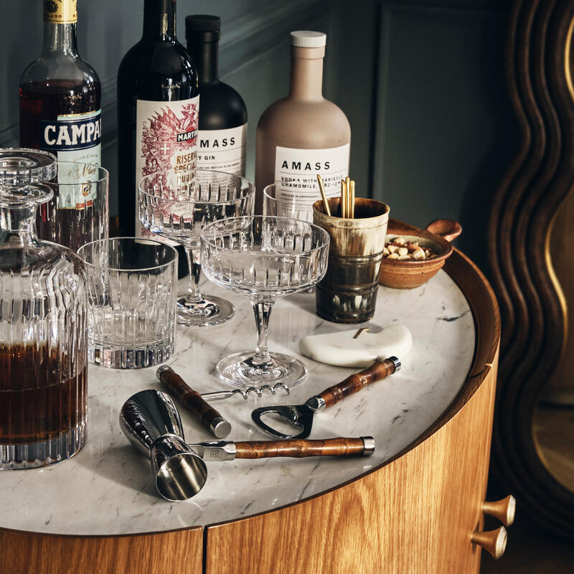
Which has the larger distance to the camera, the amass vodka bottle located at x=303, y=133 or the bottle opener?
amass vodka bottle

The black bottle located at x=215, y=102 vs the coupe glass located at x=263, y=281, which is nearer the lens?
coupe glass

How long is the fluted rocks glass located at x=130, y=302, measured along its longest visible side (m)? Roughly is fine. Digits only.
0.11

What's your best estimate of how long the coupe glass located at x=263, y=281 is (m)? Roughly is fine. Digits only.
0.14

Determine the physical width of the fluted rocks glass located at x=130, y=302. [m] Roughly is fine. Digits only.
0.07

